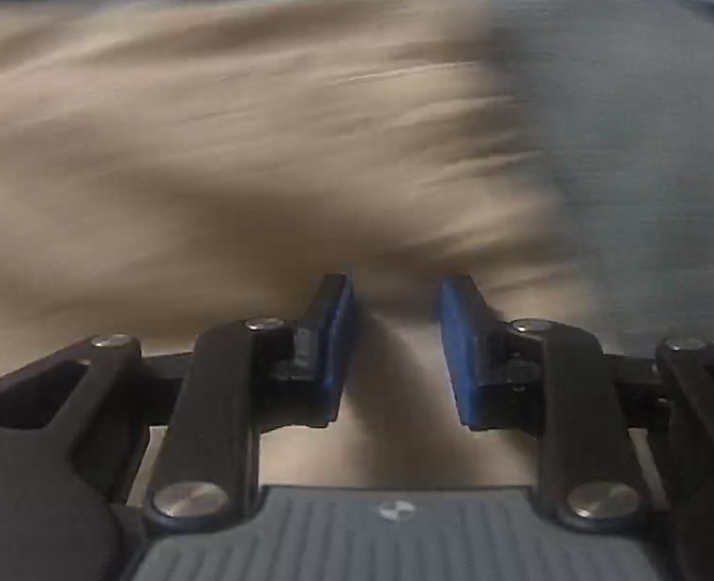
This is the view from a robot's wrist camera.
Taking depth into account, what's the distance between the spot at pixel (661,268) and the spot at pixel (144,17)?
14.6 centimetres
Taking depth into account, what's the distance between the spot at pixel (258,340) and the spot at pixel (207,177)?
6.4 centimetres
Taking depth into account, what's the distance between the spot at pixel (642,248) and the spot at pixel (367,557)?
11.9 centimetres
